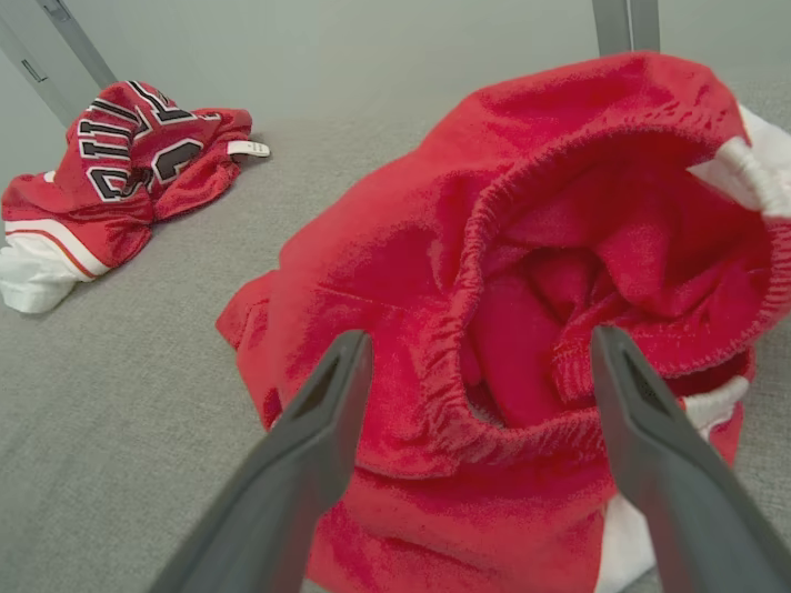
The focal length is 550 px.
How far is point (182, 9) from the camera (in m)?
0.90
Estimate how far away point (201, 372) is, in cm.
28.0
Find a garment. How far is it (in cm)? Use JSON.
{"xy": [601, 199], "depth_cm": 15.8}
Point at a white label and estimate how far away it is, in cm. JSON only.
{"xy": [241, 146], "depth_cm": 45.4}
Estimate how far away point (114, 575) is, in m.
0.22
